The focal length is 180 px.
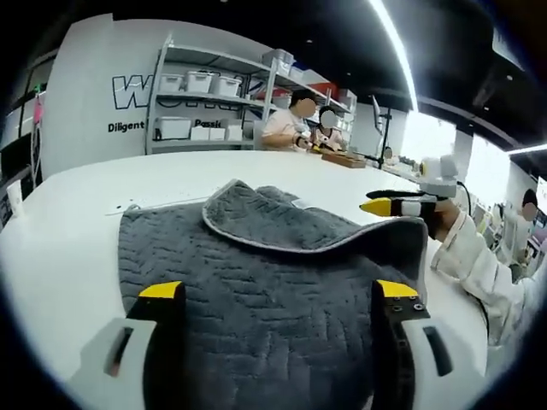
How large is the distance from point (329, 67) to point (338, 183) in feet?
14.345

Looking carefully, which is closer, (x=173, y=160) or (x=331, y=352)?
(x=331, y=352)

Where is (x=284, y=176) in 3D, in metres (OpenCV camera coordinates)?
(0.025, -0.099, 0.606)

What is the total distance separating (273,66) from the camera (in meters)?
1.993

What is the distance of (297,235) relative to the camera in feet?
0.759

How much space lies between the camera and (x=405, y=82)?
2793 mm

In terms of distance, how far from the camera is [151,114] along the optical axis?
51.42 inches

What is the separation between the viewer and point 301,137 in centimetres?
137.0

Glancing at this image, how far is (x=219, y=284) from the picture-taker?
0.154 meters

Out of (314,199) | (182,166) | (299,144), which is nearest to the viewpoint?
(314,199)

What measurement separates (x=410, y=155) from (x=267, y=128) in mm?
5369

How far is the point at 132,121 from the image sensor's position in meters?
1.569

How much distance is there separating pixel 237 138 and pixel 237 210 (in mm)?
2455

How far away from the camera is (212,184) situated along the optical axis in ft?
1.409

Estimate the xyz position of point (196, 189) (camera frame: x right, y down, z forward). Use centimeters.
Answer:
(-18.4, -3.8, 38.4)

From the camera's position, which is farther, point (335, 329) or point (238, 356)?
point (335, 329)

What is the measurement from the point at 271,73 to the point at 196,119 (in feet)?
4.112

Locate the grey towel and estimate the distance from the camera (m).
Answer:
(265,290), 0.158 m
